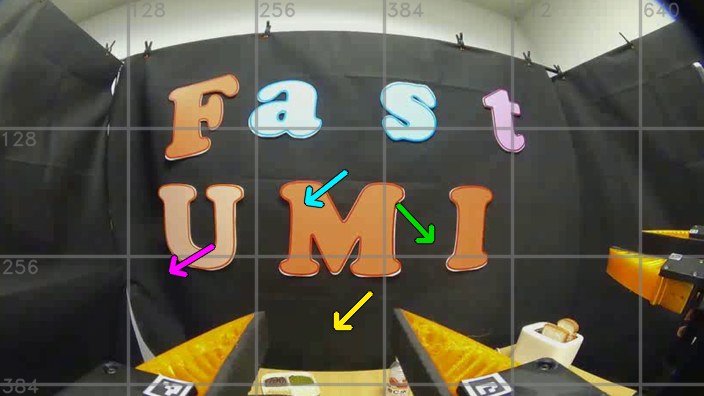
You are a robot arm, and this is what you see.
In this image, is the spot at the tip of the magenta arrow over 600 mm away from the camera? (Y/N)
Y
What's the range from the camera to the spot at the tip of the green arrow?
about 757 mm
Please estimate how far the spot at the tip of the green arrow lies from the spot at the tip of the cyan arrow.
about 374 mm
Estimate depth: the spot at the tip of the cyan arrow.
about 777 mm
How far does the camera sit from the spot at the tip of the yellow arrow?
about 765 mm
